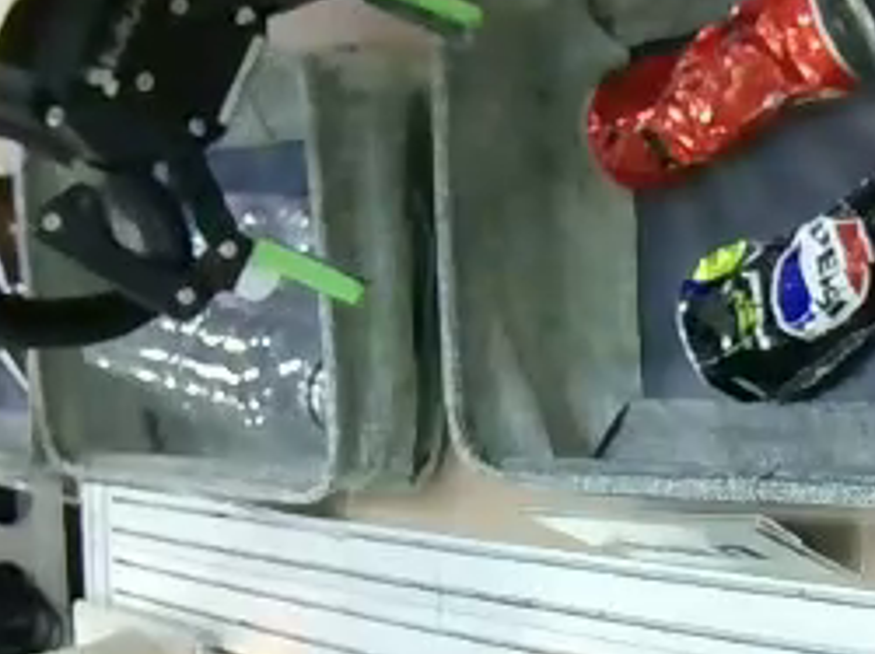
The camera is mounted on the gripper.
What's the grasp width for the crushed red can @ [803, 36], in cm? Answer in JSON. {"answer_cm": 4.5}
